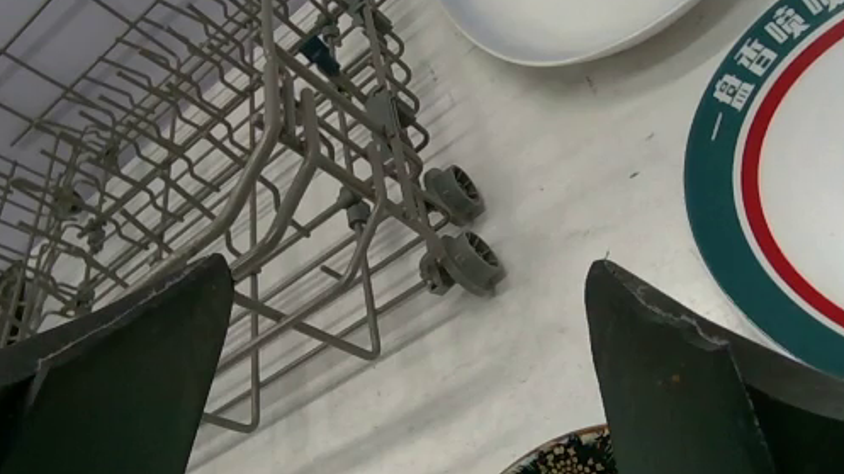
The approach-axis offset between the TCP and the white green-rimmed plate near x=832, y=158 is 0.095 meters.
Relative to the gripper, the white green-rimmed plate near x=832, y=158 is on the right.
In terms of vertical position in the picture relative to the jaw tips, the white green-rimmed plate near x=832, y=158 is further up.
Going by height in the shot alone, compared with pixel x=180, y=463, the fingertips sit higher.
